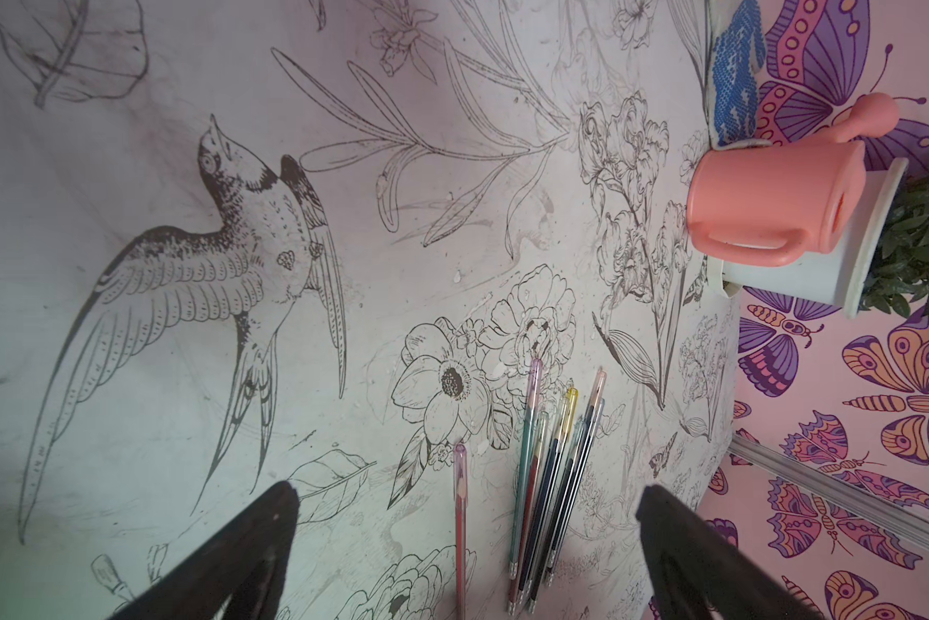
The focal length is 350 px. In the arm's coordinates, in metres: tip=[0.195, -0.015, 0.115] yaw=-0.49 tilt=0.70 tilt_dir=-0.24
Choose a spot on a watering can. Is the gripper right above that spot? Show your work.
Watering can: at (773, 200)
Going straight down, the gripper lands at: (334, 359)
Offset right in the picture ≈ 0.393 m
Offset up in the picture ≈ 0.066 m
Picture right, in the arm's axes = (cos(yaw), sin(yaw)) = (cos(-0.49), sin(-0.49)) = (0.882, -0.471)
Picture up, in the arm's axes = (-sin(yaw), cos(yaw)) = (0.471, 0.882)
Move = offset right × picture right + offset up × picture up = 0.393 × (0.882, -0.471) + 0.066 × (0.471, 0.882) = (0.378, -0.127) m
New position = tip + move = (0.195, -0.015) + (0.378, -0.127) = (0.573, -0.142) m
Length of the move = √(0.378² + (-0.127)²) = 0.399 m
Lined up (within 0.02 m)? 0.399 ≥ 0.02, so no
